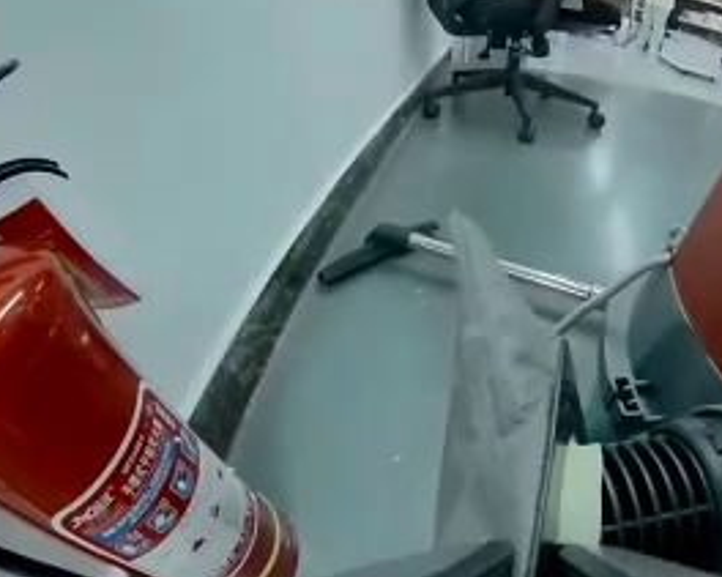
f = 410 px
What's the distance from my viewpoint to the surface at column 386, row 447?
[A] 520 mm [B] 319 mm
[A]
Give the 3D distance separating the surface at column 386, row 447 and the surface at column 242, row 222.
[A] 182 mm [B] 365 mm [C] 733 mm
[B]
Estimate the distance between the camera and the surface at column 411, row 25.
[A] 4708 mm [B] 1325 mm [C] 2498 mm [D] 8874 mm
[B]
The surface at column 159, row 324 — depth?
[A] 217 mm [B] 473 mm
[B]
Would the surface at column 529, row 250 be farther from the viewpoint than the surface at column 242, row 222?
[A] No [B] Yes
[B]
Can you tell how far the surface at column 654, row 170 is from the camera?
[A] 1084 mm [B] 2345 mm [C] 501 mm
[A]
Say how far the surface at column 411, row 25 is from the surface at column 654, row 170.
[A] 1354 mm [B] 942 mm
[B]
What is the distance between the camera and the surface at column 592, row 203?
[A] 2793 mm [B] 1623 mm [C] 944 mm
[C]
